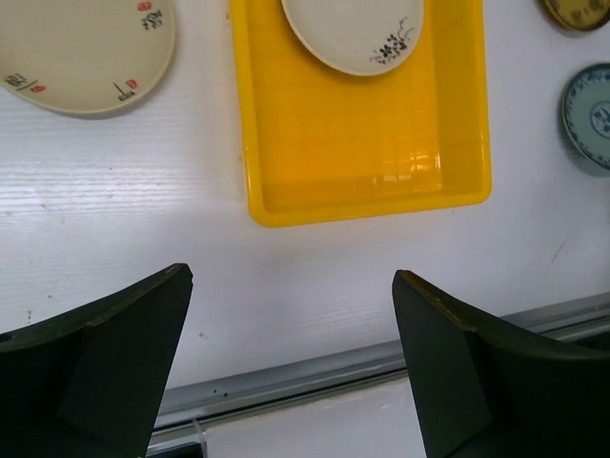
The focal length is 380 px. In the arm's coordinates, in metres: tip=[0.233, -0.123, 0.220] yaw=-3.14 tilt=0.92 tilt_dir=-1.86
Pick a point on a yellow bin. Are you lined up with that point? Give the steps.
Yellow bin: at (339, 147)
Going straight down, the gripper lands at: (219, 246)
Gap right in the image ≈ 0.118 m
Gap up in the image ≈ 0.099 m
Image right, in the arm's axes = (cos(yaw), sin(yaw)) = (cos(-3.14), sin(-3.14)) = (-1.000, -0.002)
Image up, in the arm's axes = (-sin(yaw), cos(yaw)) = (0.002, -1.000)
Move = gap right × image right + gap up × image up = 0.118 × (-1.000, -0.002) + 0.099 × (0.002, -1.000) = (-0.118, -0.099) m
Target = tip + move = (0.233, -0.123) + (-0.118, -0.099) = (0.115, -0.222) m
Length of the move = √((-0.118)² + (-0.099)²) = 0.154 m
Lined up (within 0.02 m)? 0.154 ≥ 0.02, so no
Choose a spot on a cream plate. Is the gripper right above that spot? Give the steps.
Cream plate: at (360, 37)
Going straight down, the gripper lands at: (219, 246)
Gap right in the image ≈ 0.133 m
Gap up in the image ≈ 0.207 m
Image right, in the arm's axes = (cos(yaw), sin(yaw)) = (cos(-3.14), sin(-3.14)) = (-1.000, -0.002)
Image up, in the arm's axes = (-sin(yaw), cos(yaw)) = (0.002, -1.000)
Move = gap right × image right + gap up × image up = 0.133 × (-1.000, -0.002) + 0.207 × (0.002, -1.000) = (-0.133, -0.207) m
Target = tip + move = (0.233, -0.123) + (-0.133, -0.207) = (0.100, -0.330) m
Length of the move = √((-0.133)² + (-0.207)²) = 0.246 m
Lined up (within 0.02 m)? 0.246 ≥ 0.02, so no
